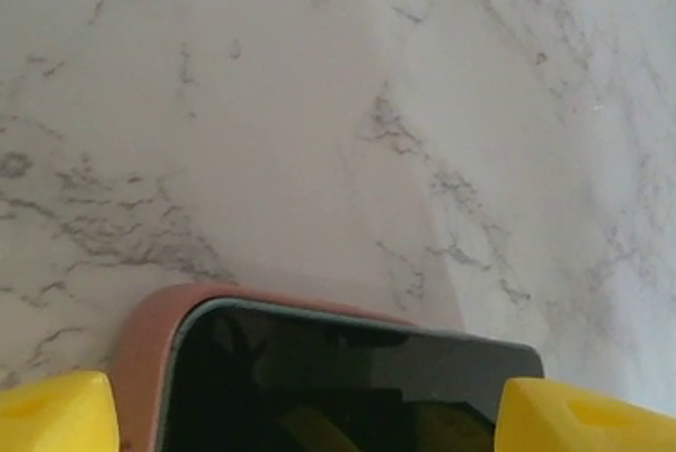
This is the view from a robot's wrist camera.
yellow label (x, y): Yellow label not visible
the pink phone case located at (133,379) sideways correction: Left 0.028 m
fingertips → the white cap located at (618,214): No white cap visible
